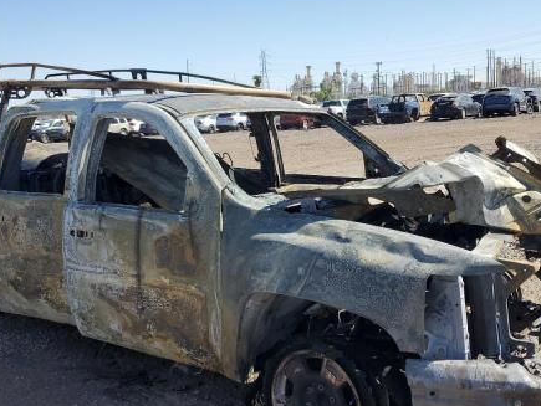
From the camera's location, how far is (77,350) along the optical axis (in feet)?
16.4

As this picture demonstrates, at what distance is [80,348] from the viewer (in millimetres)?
5049

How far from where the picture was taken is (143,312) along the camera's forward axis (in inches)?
150

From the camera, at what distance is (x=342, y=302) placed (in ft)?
9.83

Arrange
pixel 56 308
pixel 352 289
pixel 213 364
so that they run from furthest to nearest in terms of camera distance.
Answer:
1. pixel 56 308
2. pixel 213 364
3. pixel 352 289

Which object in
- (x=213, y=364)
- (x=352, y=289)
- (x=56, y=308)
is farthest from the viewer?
(x=56, y=308)

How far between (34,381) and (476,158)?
10.8 ft

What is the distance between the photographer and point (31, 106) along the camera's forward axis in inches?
184

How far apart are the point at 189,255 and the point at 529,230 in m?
1.79

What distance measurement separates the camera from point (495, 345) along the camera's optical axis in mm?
2927

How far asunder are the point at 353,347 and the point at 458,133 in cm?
2497

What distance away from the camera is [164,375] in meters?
4.51

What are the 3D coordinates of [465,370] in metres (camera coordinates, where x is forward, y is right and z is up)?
(2.74, 0.81, -0.70)

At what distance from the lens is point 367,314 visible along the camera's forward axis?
2.95 m

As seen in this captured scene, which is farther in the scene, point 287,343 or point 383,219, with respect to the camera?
point 383,219

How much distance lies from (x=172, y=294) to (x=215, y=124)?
114ft

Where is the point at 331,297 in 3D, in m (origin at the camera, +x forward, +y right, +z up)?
(3.02, 0.28, -0.43)

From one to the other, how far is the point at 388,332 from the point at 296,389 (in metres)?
0.69

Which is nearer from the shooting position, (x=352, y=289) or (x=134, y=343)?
(x=352, y=289)

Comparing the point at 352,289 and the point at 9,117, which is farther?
the point at 9,117

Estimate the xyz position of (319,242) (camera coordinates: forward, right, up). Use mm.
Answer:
(3134, 230, -189)

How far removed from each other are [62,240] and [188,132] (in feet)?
3.73

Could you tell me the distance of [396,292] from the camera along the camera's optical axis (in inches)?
113
